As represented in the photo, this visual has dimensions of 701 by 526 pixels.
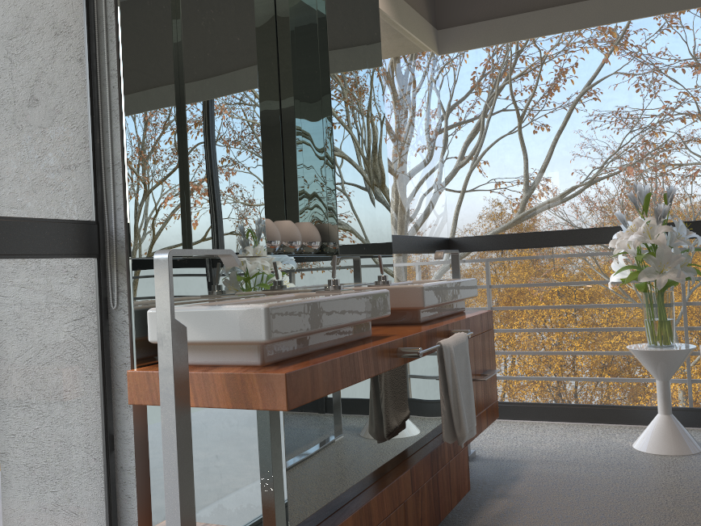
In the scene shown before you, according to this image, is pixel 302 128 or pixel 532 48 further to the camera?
pixel 532 48

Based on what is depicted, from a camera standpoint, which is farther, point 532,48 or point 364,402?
point 532,48

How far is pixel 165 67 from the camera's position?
1.97 m

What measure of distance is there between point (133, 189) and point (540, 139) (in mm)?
5068

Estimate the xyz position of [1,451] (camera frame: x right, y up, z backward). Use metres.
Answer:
(-2.51, -1.35, -5.15)

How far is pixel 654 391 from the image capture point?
110ft

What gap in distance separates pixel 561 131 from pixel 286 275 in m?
14.2

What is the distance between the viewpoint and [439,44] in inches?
169

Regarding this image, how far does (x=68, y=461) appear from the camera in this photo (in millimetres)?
4998

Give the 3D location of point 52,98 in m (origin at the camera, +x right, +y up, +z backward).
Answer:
(-2.39, 1.32, -5.70)

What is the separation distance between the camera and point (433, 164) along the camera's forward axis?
612 cm

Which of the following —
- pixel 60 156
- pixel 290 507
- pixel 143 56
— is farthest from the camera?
pixel 60 156

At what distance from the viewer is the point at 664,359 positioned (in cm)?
332

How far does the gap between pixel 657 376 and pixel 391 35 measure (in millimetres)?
5520

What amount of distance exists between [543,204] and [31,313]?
41.7 ft

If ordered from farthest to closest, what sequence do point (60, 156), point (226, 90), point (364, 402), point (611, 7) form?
point (60, 156) → point (611, 7) → point (226, 90) → point (364, 402)

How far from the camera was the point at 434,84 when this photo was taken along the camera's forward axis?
16.1 meters

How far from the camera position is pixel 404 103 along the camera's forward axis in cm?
1532

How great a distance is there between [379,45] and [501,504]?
2114mm

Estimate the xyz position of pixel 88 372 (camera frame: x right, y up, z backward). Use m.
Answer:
(-1.87, -0.78, -5.11)

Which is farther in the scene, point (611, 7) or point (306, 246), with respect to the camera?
point (611, 7)

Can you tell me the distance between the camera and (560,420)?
13.4ft

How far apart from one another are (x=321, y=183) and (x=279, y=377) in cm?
144
